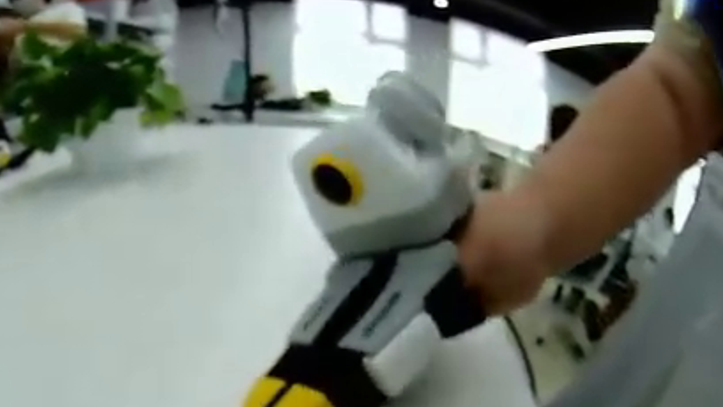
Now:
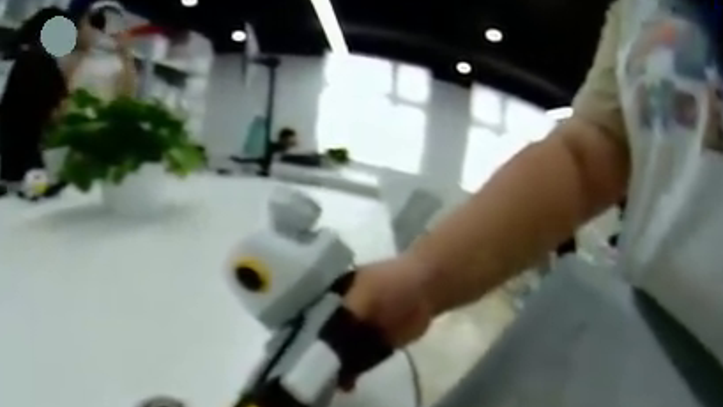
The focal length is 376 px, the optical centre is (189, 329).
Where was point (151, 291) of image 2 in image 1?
[144, 262]
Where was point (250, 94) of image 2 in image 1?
[223, 40]
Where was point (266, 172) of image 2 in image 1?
[249, 118]
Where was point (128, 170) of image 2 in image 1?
[98, 120]
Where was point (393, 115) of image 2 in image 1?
[371, 54]
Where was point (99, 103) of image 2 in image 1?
[56, 50]
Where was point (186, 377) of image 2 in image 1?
[223, 405]
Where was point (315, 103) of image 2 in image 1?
[289, 49]
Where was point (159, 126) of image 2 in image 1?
[131, 64]
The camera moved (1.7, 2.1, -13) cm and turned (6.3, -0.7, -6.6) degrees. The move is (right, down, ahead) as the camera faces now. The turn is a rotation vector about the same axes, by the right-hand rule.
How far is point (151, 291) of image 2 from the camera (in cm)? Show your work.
In image 1: (144, 262)
Lens distortion: small
Corrected for the turn = (144, 262) rotated by (-6.3, 0.7, 6.6) degrees = (155, 300)
Disparity in y = 300 - 291 = 9 px, too small to triangulate
Depth: about 46.8 cm
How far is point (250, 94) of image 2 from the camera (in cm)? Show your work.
In image 1: (223, 40)
Lens distortion: too large to triangulate
Depth: about 429.5 cm
